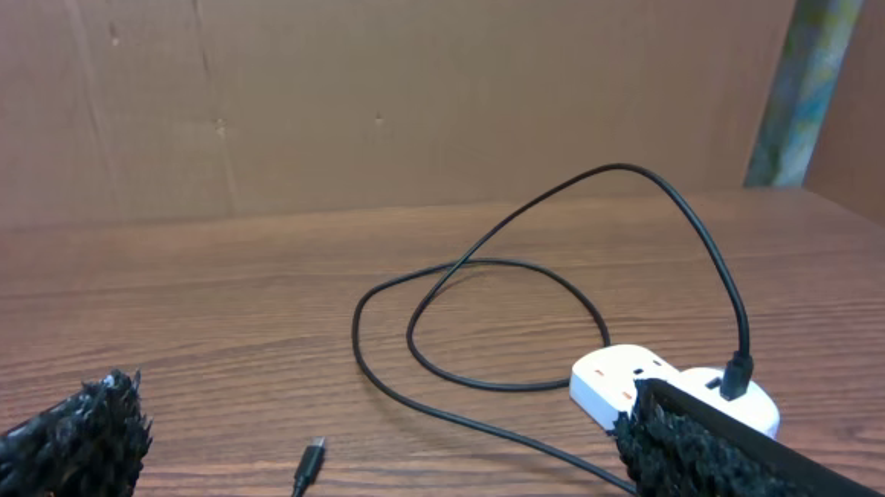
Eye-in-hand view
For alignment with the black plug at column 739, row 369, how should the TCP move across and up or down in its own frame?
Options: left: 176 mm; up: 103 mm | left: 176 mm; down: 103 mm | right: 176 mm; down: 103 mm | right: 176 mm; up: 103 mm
right: 176 mm; down: 103 mm
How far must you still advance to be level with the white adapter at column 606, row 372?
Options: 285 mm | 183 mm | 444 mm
183 mm
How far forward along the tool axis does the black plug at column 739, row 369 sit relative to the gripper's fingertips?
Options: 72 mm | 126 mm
126 mm
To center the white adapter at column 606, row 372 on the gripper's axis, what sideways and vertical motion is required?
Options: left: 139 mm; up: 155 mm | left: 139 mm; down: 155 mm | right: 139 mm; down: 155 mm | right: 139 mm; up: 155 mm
right: 139 mm; down: 155 mm
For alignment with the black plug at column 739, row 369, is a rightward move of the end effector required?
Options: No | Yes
Yes
